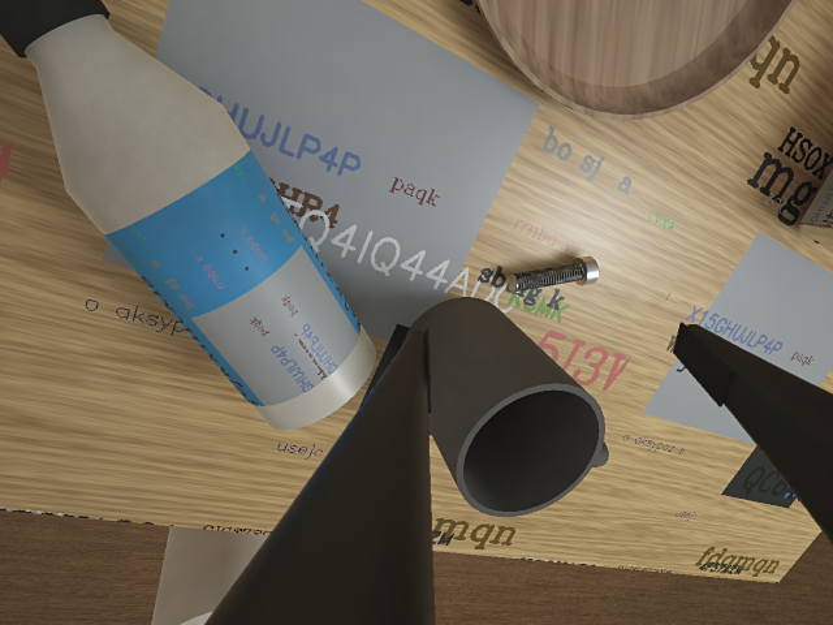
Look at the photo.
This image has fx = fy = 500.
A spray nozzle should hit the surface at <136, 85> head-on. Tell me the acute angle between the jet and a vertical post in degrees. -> 42°.
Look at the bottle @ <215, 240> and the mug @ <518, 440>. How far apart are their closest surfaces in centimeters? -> 2.6 centimeters.
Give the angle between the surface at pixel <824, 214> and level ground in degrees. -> 73°.
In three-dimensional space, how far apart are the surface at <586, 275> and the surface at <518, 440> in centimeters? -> 9.5 centimeters.
